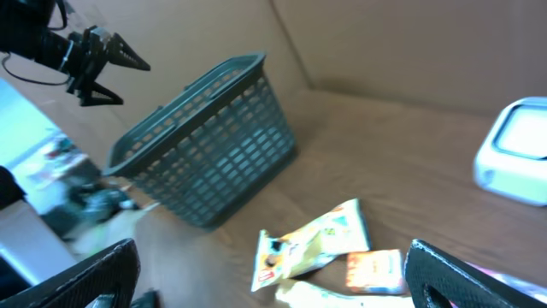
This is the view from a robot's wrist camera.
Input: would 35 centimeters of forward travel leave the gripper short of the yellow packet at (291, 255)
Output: nope
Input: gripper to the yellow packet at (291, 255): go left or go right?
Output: right
